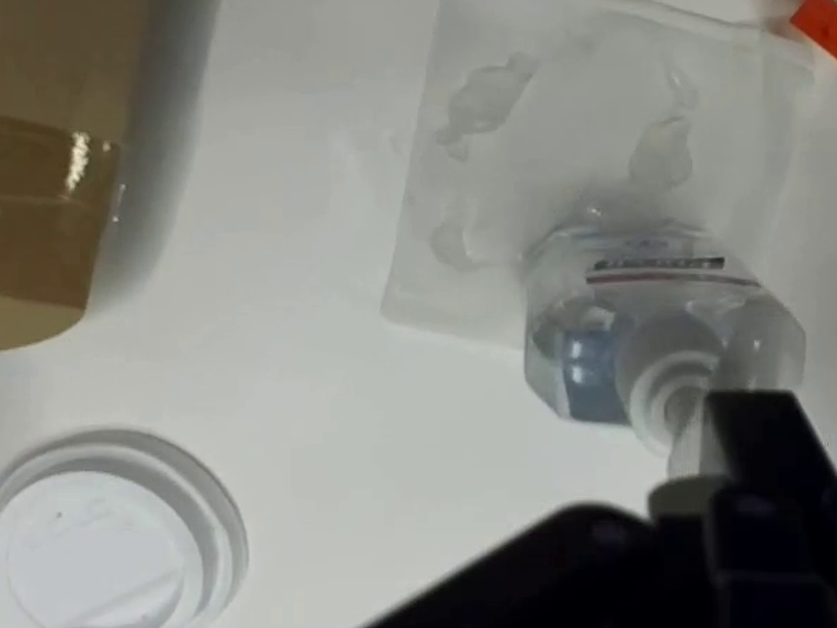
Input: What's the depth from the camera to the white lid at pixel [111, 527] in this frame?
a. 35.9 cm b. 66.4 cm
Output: a. 35.9 cm
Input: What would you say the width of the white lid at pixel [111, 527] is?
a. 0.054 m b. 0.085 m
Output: b. 0.085 m
